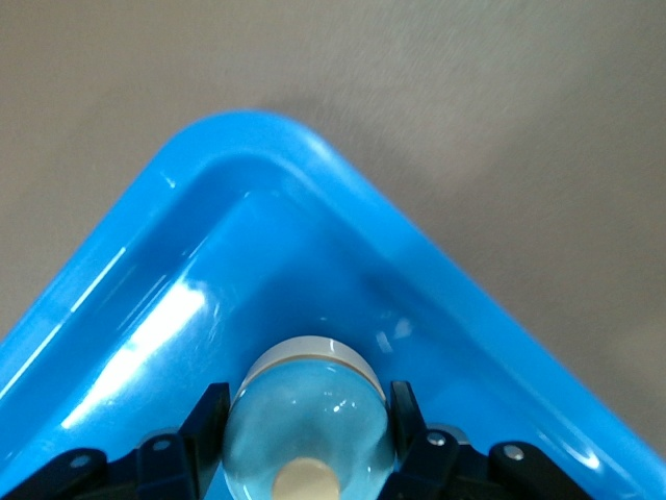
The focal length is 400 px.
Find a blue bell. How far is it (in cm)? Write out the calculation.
Location: (310, 417)
Edge pixels: (228, 417), (388, 417)
Size in pixels = 388 - 228 = 160 px
True size: about 5.2 cm
Depth = focal length * true size / size in pixels = 400 * 5.2 / 160 = 13.0 cm
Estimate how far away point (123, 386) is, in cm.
15.5
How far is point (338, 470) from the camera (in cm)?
11.9
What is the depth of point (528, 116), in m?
0.149
